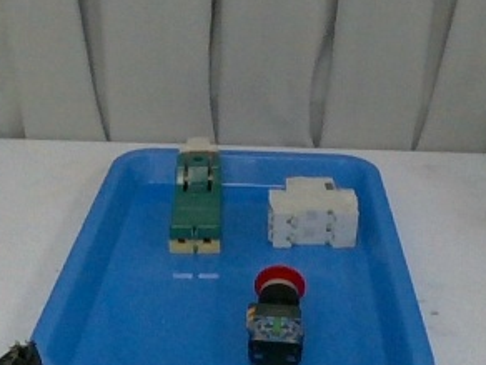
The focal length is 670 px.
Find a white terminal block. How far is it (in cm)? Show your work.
Location: (310, 212)
Opposite edges: (268, 212), (358, 212)
Span in the image = 358 - 268 = 90 px
Actual span ≈ 7.8 cm
Distance = focal length * actual span / span in the image = 670 * 7.8 / 90 = 58.1 cm
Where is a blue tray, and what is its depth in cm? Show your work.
Location: (138, 319)
Opposite edges: (64, 267), (410, 280)
Span in the image = sqrt((410 - 64)^2 + (280 - 267)^2) = 346 px
Actual span ≈ 25.8 cm
Distance = focal length * actual span / span in the image = 670 * 25.8 / 346 = 50.0 cm
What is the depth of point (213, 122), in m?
0.728
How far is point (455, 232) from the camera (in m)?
0.615
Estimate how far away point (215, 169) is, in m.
0.620
